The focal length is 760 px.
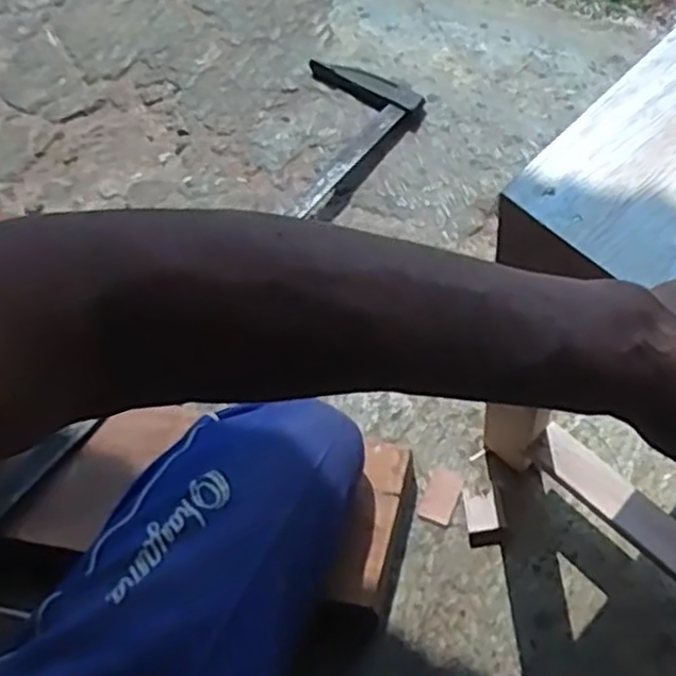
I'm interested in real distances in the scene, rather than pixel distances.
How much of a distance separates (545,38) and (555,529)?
0.708 meters

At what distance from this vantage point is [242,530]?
0.596 m

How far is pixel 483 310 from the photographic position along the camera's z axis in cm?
29.9

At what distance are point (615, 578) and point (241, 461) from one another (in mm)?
398

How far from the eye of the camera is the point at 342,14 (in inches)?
43.88

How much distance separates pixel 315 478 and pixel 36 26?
33.89 inches

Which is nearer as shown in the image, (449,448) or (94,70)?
(449,448)

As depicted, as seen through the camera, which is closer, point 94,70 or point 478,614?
point 478,614

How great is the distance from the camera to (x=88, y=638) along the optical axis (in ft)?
1.805

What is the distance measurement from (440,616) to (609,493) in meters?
0.209

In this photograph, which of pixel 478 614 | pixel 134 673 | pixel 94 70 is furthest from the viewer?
pixel 94 70

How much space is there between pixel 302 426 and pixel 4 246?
0.405m

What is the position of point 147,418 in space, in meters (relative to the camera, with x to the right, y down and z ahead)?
(-0.182, 0.078, 0.827)

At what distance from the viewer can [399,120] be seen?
995mm

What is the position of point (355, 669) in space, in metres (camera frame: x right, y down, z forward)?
(0.023, 0.310, 0.758)

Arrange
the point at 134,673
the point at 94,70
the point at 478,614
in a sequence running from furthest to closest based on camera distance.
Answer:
1. the point at 94,70
2. the point at 478,614
3. the point at 134,673

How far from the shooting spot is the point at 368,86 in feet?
3.342

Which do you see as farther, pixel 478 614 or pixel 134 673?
pixel 478 614

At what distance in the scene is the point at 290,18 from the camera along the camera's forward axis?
1.119 metres

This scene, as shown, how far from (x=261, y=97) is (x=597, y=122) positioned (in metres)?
0.731

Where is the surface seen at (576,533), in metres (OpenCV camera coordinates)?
(0.248, 0.200, 0.770)

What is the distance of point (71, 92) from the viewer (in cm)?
110.5

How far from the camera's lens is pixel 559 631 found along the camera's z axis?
29.26 inches
